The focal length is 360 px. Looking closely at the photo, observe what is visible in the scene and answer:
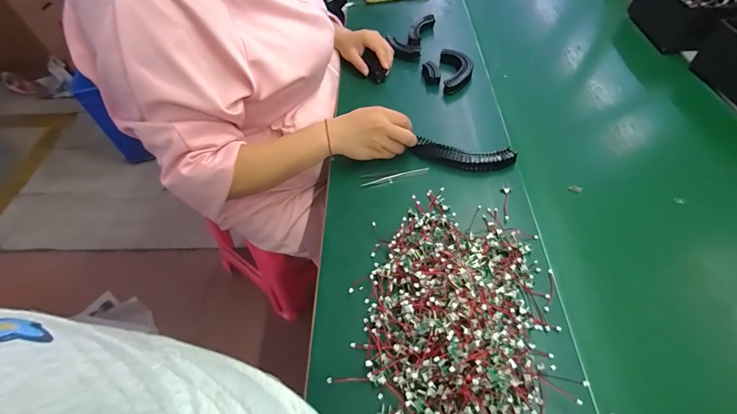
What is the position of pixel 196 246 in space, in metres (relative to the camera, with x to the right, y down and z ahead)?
(-0.689, 0.160, 1.438)

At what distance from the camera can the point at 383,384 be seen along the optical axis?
384 mm

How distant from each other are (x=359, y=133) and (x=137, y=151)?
1569 millimetres

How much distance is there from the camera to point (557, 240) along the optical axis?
48.82 inches

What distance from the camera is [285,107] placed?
63.0 cm

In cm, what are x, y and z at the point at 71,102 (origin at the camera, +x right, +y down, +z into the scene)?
(-166.7, -58.5, 201.4)

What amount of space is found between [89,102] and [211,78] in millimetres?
1368

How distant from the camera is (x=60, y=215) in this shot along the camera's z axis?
1.57 m

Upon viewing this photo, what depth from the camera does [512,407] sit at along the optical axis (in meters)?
0.36

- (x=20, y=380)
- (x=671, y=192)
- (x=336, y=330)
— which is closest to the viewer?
(x=20, y=380)

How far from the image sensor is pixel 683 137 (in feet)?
3.47

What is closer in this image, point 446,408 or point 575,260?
point 446,408

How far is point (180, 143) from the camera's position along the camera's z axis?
20.12 inches

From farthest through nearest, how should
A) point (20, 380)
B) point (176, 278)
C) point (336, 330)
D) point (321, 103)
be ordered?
point (176, 278) > point (321, 103) > point (336, 330) > point (20, 380)

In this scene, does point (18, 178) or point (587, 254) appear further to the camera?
point (18, 178)

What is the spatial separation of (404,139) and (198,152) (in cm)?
30.2

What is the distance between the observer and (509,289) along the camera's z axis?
426 mm

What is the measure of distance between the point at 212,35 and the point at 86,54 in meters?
0.19

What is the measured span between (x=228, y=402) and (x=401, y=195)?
374 millimetres

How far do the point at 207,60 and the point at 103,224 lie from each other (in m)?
1.41

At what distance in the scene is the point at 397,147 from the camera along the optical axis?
21.83 inches

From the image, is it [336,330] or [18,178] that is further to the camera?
[18,178]

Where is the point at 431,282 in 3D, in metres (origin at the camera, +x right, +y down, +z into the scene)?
(0.073, 0.087, 0.417)
